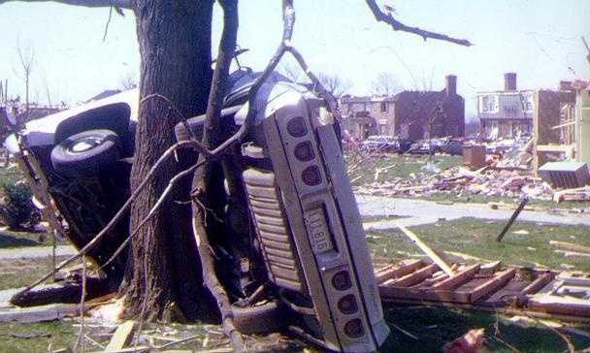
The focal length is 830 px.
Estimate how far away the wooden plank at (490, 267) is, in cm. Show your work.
Edges: (479, 271), (501, 265)
Physical size ≈ 23.0 cm
Size in the image = √((501 - 479)² + (271 - 265)²) = 23 px
Distance = focal length · physical size / size in the image = 830 · 23.0 / 23 = 830.0 cm
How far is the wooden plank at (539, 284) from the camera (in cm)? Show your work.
Edges: (524, 294), (552, 272)
Physical size ≈ 32.1 cm
Size in the image = √((552 - 524)² + (294 - 272)²) = 36 px
Distance = focal length · physical size / size in the image = 830 · 32.1 / 36 = 740.1 cm
